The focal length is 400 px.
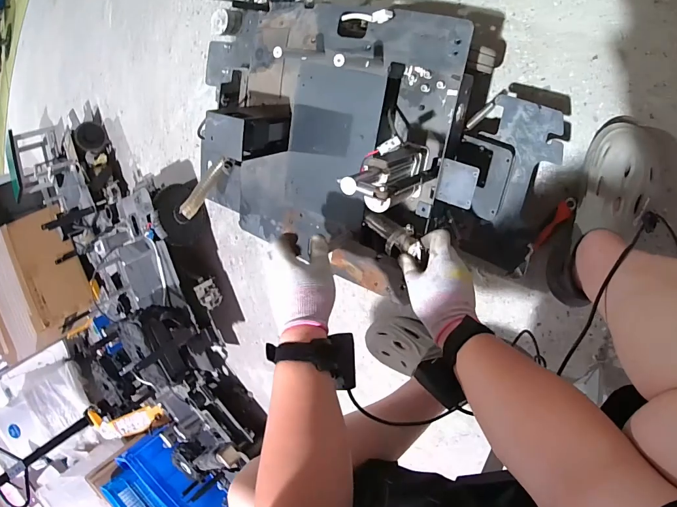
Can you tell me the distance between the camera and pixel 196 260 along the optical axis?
1158 millimetres

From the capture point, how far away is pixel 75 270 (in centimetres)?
165.4

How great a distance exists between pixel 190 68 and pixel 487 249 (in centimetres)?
88.1

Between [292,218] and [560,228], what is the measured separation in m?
0.448

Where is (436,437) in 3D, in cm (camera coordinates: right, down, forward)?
(23.2, 46.8, 91.6)

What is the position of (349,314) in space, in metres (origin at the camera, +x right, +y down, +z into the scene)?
(0.025, 0.140, 0.918)

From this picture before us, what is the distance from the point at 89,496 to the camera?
5.499 ft

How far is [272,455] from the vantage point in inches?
14.30

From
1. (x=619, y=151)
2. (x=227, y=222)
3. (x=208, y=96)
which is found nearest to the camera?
(x=619, y=151)

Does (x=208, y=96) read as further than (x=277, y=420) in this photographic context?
Yes

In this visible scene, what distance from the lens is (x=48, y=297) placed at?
1570mm

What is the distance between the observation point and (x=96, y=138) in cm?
130.6

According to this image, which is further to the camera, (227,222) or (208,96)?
(227,222)

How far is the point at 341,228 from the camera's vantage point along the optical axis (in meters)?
0.628

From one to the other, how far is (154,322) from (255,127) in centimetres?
59.7

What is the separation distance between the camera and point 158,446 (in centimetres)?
135.6

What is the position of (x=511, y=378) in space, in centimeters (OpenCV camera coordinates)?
(16.1, 12.1, 34.4)

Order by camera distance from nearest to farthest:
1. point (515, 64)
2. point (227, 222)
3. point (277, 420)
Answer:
1. point (277, 420)
2. point (515, 64)
3. point (227, 222)

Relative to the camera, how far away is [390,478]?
1.628ft

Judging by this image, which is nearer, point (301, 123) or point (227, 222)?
point (301, 123)

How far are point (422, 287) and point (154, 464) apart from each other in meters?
1.518

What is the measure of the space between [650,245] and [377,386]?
2.270 ft

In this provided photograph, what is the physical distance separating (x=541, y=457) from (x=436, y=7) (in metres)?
0.673
